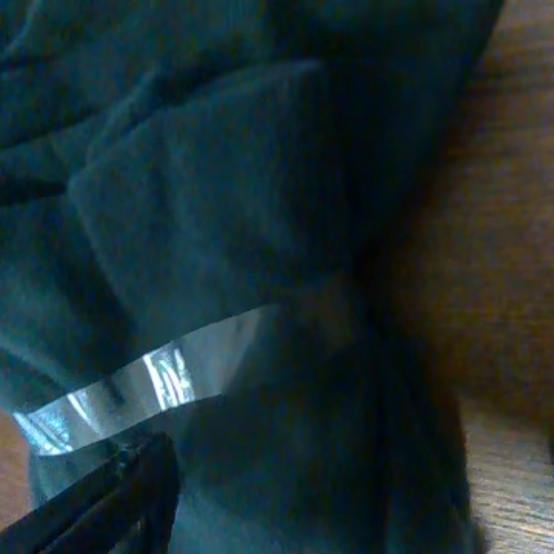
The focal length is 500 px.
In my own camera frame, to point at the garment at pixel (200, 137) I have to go up.
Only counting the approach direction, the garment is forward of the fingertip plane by 2.3 centimeters.
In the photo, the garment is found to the left of the gripper.
